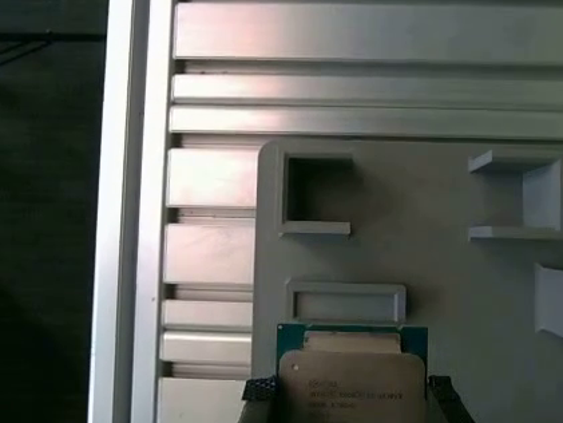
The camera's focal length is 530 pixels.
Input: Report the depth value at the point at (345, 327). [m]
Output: About 0.175 metres from the camera.
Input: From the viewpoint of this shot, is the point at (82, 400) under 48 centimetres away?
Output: nope
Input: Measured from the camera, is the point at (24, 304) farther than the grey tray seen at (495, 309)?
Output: yep
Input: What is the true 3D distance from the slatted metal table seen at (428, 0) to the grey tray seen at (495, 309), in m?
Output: My estimate is 0.166 metres.
